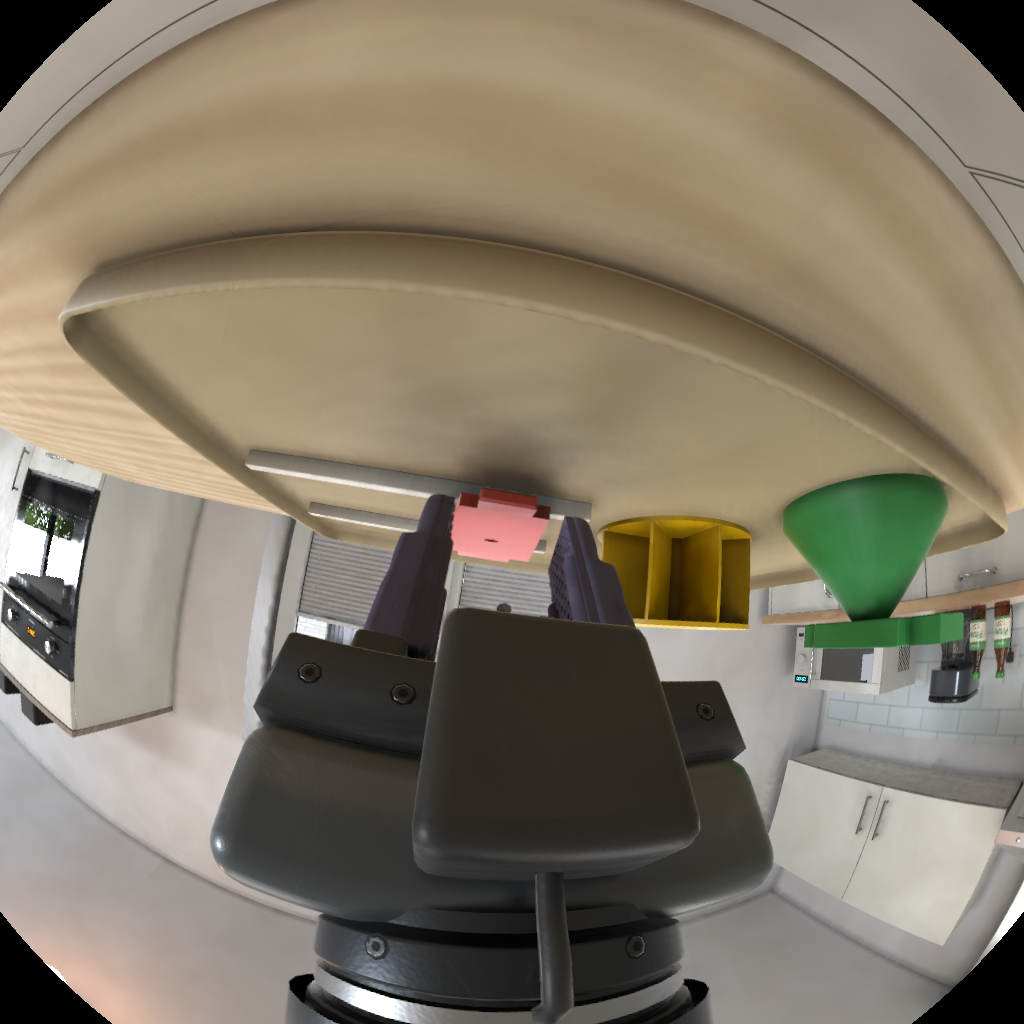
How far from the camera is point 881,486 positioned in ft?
0.335

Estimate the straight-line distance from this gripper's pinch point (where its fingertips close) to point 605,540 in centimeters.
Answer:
8.9

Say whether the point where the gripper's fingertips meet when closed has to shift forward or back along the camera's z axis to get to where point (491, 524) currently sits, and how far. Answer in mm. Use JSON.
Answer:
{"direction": "forward", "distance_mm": 36}

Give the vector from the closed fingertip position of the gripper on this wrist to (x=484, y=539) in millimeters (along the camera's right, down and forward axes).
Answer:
(-14, 7, 78)

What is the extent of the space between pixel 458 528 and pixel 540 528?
0.050m

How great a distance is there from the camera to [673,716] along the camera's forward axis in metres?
0.067

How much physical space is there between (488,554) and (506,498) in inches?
5.33

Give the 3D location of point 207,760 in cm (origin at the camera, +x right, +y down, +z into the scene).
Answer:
(-123.8, 101.1, 101.8)

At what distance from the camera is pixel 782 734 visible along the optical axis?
138.4 centimetres

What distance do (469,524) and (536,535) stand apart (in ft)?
0.117

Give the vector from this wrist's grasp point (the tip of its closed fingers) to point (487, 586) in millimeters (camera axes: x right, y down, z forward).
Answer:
(-96, 293, 1411)

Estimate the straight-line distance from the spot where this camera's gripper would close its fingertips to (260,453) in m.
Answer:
0.133

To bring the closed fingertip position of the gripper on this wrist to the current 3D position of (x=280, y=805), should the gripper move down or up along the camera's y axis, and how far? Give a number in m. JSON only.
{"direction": "down", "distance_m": 0.032}

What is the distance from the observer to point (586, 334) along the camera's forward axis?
3.07 inches

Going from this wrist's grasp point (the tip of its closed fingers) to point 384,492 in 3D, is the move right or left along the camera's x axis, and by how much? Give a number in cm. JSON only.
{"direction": "left", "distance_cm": 7.1}

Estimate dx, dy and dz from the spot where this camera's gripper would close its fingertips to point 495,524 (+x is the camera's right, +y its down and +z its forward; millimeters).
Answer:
(-5, -3, 35)

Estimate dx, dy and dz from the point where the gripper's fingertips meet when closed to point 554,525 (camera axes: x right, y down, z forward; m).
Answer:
(0.029, -0.001, 0.083)

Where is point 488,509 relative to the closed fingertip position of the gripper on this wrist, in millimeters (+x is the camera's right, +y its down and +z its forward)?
(-7, -10, 10)

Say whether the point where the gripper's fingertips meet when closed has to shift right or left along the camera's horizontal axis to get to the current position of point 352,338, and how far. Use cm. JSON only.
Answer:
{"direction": "left", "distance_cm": 3.7}

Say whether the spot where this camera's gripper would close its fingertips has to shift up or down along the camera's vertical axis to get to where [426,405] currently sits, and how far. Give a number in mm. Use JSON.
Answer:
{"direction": "up", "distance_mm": 43}
